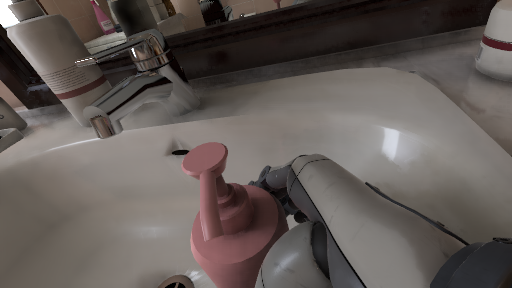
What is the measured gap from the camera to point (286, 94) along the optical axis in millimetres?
288

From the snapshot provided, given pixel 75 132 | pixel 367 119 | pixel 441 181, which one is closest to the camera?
pixel 441 181

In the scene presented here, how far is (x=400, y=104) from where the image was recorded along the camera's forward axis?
0.22 metres

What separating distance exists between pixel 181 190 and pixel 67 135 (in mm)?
195

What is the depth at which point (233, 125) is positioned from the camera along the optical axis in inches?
10.89

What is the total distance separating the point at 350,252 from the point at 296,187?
0.163 ft

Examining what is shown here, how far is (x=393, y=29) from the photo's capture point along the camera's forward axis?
31.6cm

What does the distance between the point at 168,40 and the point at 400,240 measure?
1.360 feet

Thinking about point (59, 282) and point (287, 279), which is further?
point (59, 282)

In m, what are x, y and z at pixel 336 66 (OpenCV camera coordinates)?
(0.128, -0.123, 0.370)

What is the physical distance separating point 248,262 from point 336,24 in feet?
1.06

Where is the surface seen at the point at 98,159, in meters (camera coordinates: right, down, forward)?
(-0.228, 0.022, 0.336)

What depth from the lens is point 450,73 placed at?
278mm

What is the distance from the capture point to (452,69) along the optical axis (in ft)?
0.93

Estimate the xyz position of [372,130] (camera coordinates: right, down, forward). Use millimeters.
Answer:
(108, -13, 216)

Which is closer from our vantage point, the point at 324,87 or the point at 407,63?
the point at 324,87

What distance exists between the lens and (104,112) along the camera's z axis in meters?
0.19

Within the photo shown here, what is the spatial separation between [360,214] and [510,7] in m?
0.29

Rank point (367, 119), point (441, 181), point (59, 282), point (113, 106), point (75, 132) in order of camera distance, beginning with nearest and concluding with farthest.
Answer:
point (441, 181)
point (113, 106)
point (367, 119)
point (59, 282)
point (75, 132)

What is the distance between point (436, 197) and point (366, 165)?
0.07 metres

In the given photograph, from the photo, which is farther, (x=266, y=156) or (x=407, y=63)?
(x=407, y=63)

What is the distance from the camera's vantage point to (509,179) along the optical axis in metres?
0.14

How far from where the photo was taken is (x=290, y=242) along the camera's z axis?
0.311 feet
